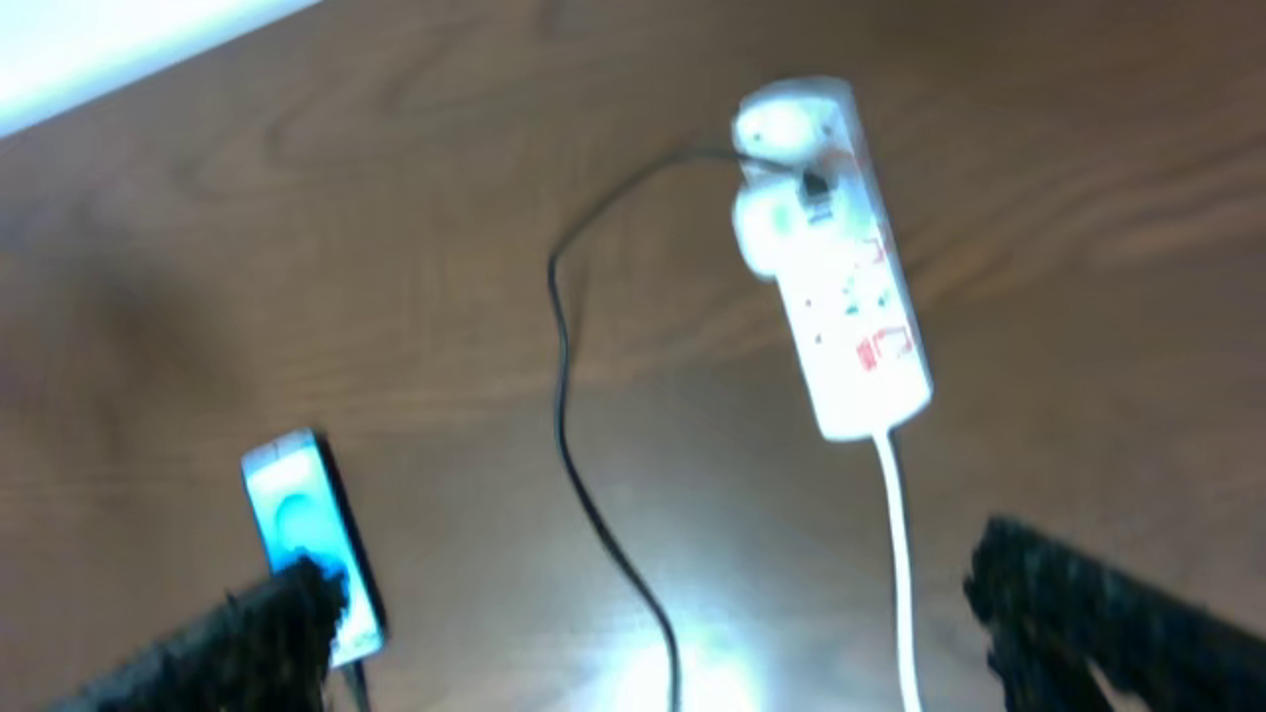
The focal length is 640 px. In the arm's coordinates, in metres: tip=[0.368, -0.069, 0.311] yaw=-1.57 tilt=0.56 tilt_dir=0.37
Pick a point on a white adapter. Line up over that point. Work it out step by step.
White adapter: pixel (812, 218)
Going straight down, the gripper lands at: (743, 454)
Offset right in the picture ~ 0.042 m
Offset up in the picture ~ 0.132 m
Picture right, in the arm's axes = (cos(yaw), sin(yaw)) = (cos(-1.57), sin(-1.57)) = (0.001, -1.000)
Picture up, in the arm's axes = (-sin(yaw), cos(yaw)) = (1.000, 0.001)
Move = offset right * picture right + offset up * picture up = 0.042 * (0.001, -1.000) + 0.132 * (1.000, 0.001) = (0.132, -0.042) m
New position = tip + move = (0.368, -0.069) + (0.132, -0.042) = (0.500, -0.111) m
Length of the move = sqrt(0.132**2 + (-0.042)**2) = 0.139 m
Lined up already (within 0.02 m)? 0.139 >= 0.02, so no
